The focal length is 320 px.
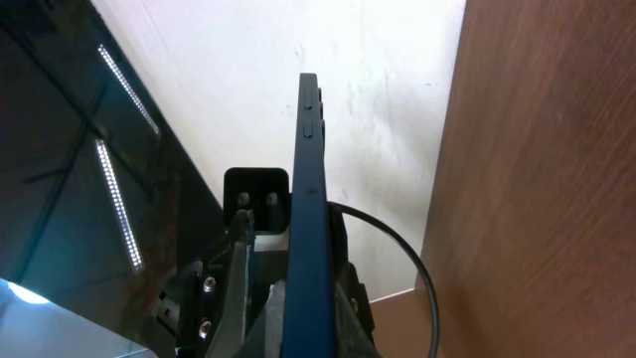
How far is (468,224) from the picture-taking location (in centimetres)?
51.8

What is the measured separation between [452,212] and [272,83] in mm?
382

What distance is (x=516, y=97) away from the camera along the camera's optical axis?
1.104 ft

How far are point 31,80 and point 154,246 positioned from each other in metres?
1.532

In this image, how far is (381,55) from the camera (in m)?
0.398

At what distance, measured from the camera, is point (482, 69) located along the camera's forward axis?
1.244 ft

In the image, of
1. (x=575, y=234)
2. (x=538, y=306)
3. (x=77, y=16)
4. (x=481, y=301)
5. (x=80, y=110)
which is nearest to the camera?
(x=575, y=234)

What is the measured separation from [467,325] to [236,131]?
0.572 m

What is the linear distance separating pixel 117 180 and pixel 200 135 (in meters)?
2.710

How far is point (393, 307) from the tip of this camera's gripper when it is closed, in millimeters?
961

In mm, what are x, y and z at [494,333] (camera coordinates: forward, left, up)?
(528, -296, -257)

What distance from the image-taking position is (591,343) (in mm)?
322

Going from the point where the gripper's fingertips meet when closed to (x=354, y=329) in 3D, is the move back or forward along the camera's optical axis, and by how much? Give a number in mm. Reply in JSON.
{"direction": "back", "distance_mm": 31}

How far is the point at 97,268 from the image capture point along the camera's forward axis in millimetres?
2507

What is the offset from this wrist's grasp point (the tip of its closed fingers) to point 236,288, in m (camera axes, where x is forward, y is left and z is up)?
(0.025, 0.029, -0.007)

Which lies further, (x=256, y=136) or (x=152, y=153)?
(x=152, y=153)

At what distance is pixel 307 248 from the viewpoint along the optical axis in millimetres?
82

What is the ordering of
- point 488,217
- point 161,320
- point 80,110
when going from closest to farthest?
point 161,320
point 488,217
point 80,110

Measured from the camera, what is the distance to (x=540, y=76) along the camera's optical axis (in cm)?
29.8

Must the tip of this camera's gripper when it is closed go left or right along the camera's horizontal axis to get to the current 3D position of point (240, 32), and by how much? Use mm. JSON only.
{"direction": "left", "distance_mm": 79}

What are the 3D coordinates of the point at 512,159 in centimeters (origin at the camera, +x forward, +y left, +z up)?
(37.0, -22.7, 2.1)

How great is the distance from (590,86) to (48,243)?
9.782ft

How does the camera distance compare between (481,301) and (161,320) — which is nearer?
(161,320)

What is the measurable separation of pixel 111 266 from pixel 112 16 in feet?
9.319

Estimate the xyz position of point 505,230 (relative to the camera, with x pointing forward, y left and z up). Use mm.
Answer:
(421, -250, -69)

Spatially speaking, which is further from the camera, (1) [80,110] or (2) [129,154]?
(2) [129,154]

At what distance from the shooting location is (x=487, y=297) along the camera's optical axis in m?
0.518
